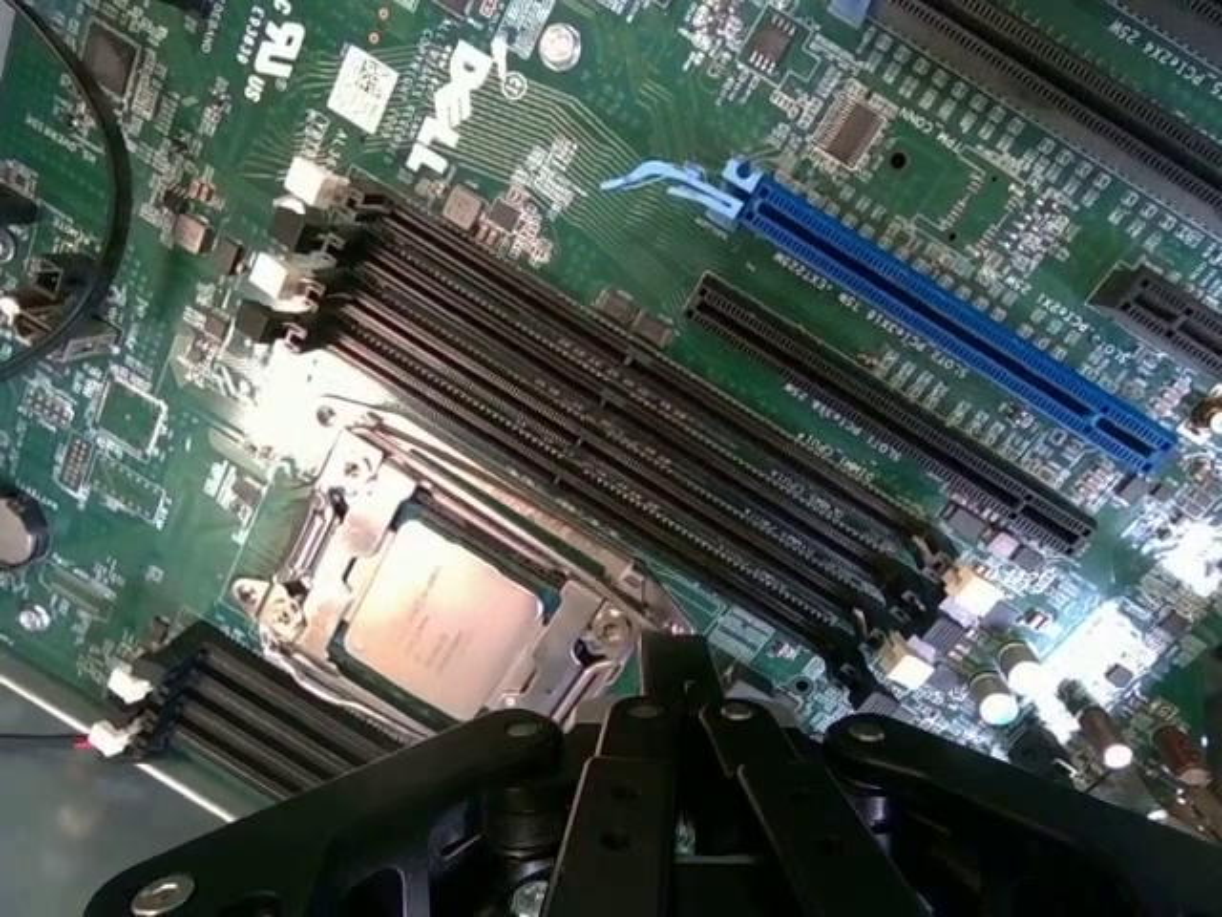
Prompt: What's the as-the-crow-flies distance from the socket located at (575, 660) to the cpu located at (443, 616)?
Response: 0.03 m

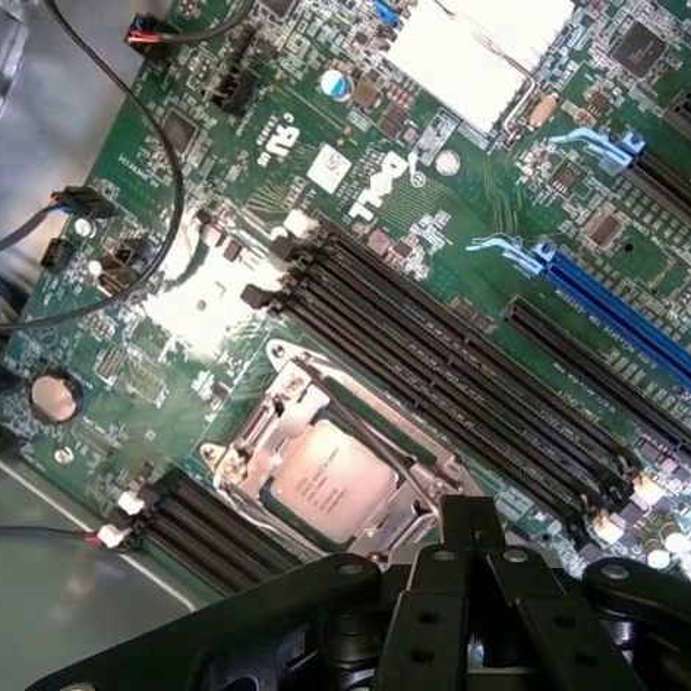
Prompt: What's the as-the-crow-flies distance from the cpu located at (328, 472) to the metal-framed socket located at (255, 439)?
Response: 0.03 m

